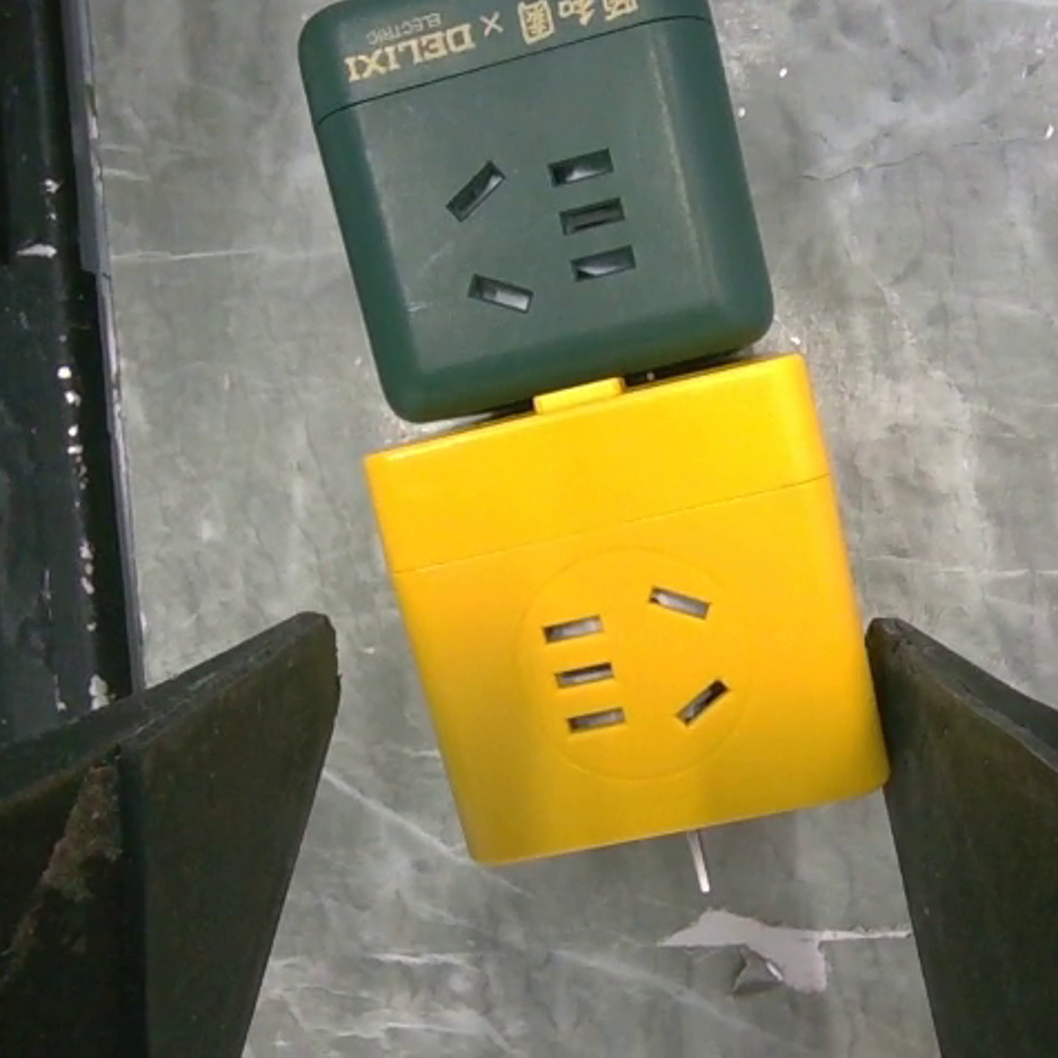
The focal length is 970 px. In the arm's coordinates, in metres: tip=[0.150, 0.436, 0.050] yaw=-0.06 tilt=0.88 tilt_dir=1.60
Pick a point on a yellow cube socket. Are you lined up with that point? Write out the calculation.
Yellow cube socket: pixel (612, 534)
Going straight down, the gripper lands at: (595, 641)
Gap right in the picture ~ 0.006 m
Gap up in the picture ~ 0.017 m
Picture right, in the arm's axes = (cos(yaw), sin(yaw)) = (cos(-0.06), sin(-0.06)) = (0.998, -0.060)
Picture up, in the arm's axes = (-sin(yaw), cos(yaw)) = (0.060, 0.998)
Move = gap right * picture right + gap up * picture up = 0.006 * (0.998, -0.060) + 0.017 * (0.060, 0.998) = (0.007, 0.017) m
New position = tip + move = (0.150, 0.436) + (0.007, 0.017) = (0.157, 0.453) m
Distance to move = sqrt(0.007**2 + 0.017**2) = 0.018 m
Lined up (within 0.02 m)? 0.018 < 0.02, so yes
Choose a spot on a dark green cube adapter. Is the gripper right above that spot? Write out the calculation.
Dark green cube adapter: pixel (521, 112)
Going straight down, the gripper lands at: (595, 641)
Gap right in the picture ~ -0.005 m
Gap up in the picture ~ 0.073 m
Picture right, in the arm's axes = (cos(yaw), sin(yaw)) = (cos(-0.06), sin(-0.06)) = (0.998, -0.060)
Picture up, in the arm's axes = (-sin(yaw), cos(yaw)) = (0.060, 0.998)
Move = gap right * picture right + gap up * picture up = -0.005 * (0.998, -0.060) + 0.073 * (0.060, 0.998) = (-0.001, 0.073) m
New position = tip + move = (0.150, 0.436) + (-0.001, 0.073) = (0.149, 0.509) m
Distance to move = sqrt((-0.001)**2 + 0.073**2) = 0.073 m
Lined up (within 0.02 m)? 0.073 >= 0.02, so no
